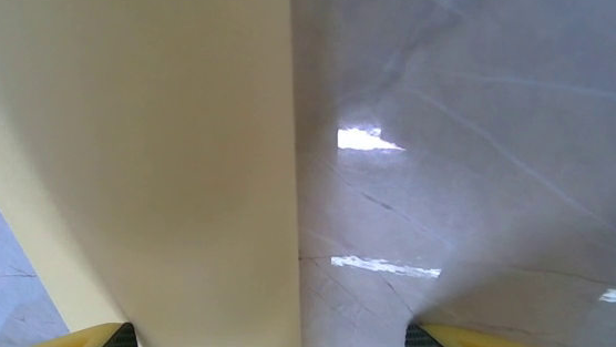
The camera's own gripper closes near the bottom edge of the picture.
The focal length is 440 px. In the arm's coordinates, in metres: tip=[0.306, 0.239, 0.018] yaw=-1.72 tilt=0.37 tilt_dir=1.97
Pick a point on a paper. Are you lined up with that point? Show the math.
Paper: pixel (140, 134)
Where the gripper would land: (285, 309)
Gap right in the image ≈ -0.028 m
Gap up in the image ≈ 0.042 m
Image right, in the arm's axes = (cos(yaw), sin(yaw)) = (cos(-1.72), sin(-1.72)) = (-0.149, -0.989)
Image up, in the arm's axes = (-sin(yaw), cos(yaw)) = (0.989, -0.149)
Move = gap right · image right + gap up · image up = -0.028 · (-0.149, -0.989) + 0.042 · (0.989, -0.149) = (0.046, 0.021) m
New position = tip + move = (0.306, 0.239) + (0.046, 0.021) = (0.352, 0.260) m
Distance to move = √(0.046² + 0.021²) = 0.051 m
Lined up (within 0.02 m)? 0.051 ≥ 0.02, so no
